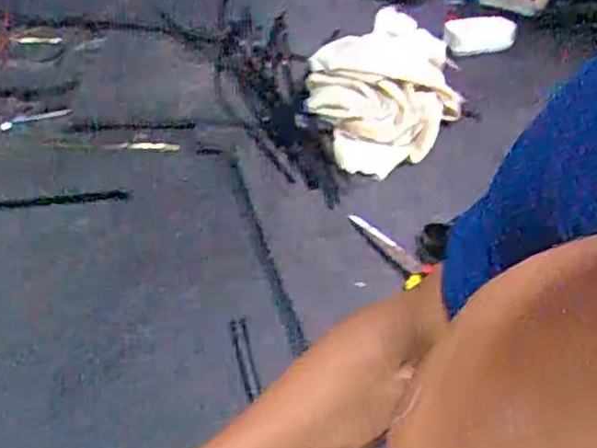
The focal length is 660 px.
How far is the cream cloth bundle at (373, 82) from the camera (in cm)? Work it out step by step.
Opposite edges: (318, 120), (443, 41)
True size ≈ 24.8 cm
Apparent size = sqrt((443 - 318)^2 + (120 - 41)^2) = 148 px
Distance = focal length * true size / apparent size = 660 * 24.8 / 148 = 110.6 cm
